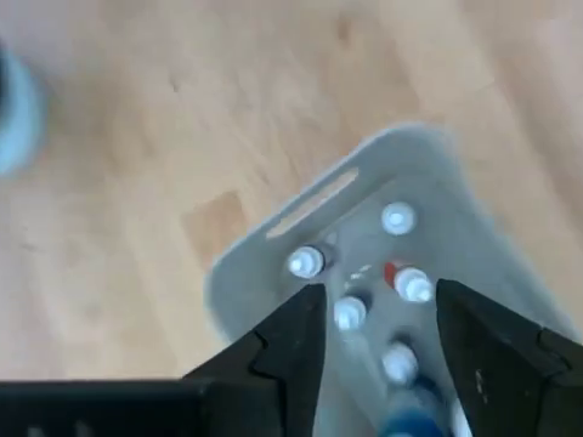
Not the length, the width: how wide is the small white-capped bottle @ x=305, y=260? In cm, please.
approximately 2.0 centimeters

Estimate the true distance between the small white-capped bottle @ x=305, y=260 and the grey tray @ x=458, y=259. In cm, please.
approximately 9.6 centimeters

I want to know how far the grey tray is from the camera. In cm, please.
approximately 24.6 centimeters

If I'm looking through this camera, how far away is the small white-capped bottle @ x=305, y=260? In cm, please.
approximately 22.8 centimeters

